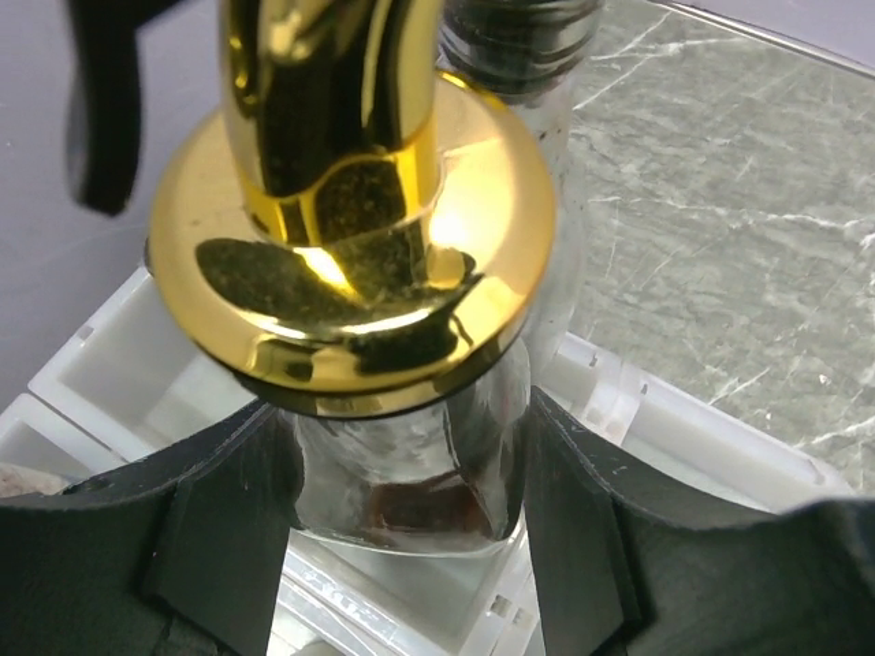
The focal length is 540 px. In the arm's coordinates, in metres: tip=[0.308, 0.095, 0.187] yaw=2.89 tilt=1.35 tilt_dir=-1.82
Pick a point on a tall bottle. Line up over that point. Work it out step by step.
Tall bottle: at (521, 48)
Going straight down, the gripper lands at: (414, 395)
Error right in the picture ≈ 0.020 m
Error up in the picture ≈ 0.036 m
Picture right, in the arm's axes = (cos(yaw), sin(yaw)) = (cos(2.89), sin(2.89)) = (-0.969, 0.249)
Picture up, in the arm's axes = (-sin(yaw), cos(yaw)) = (-0.249, -0.969)
Move = error right × picture right + error up × picture up = 0.020 × (-0.969, 0.249) + 0.036 × (-0.249, -0.969) = (-0.028, -0.030) m
Goal = tip + move = (0.308, 0.095) + (-0.028, -0.030) = (0.280, 0.065) m
Distance to move = √((-0.028)² + (-0.030)²) = 0.041 m
Already lined up (within 0.02 m)? 0.041 ≥ 0.02, so no
